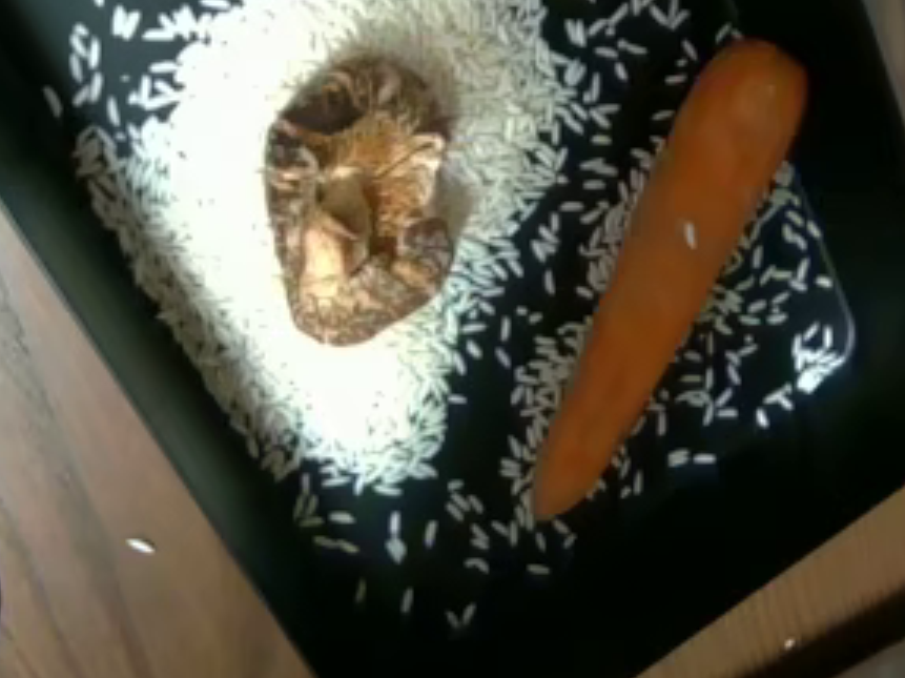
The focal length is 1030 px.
Check the length of the carrot.
Options: 13.4 cm | 6.8 cm
13.4 cm
I need the width of the carrot. Give it in centimeters.
2.4 cm
What depth does the camera see the carrot at?
Options: 12.8 cm | 25.1 cm | 6.6 cm
25.1 cm
